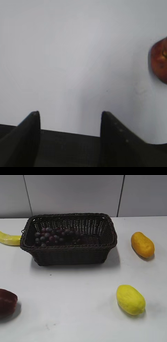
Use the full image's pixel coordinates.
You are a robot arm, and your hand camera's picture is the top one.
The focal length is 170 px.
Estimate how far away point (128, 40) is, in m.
0.29
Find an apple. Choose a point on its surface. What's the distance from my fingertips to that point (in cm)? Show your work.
Where the fingertips would meet: pixel (70, 124), depth ≈ 12.0 cm
Apple: pixel (165, 59), depth ≈ 23.0 cm
Forward = object depth - fingertip depth = 23.0 - 12.0 = 11.0 cm
Right of the fingertips ≈ 12.9 cm
Down from the fingertips ≈ -5.8 cm
Total distance = √(forward² + right² + down²) = √(11.0² + 12.9² + (-5.8)²) = 17.9 cm
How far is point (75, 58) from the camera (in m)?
0.31
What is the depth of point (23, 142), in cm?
8.4
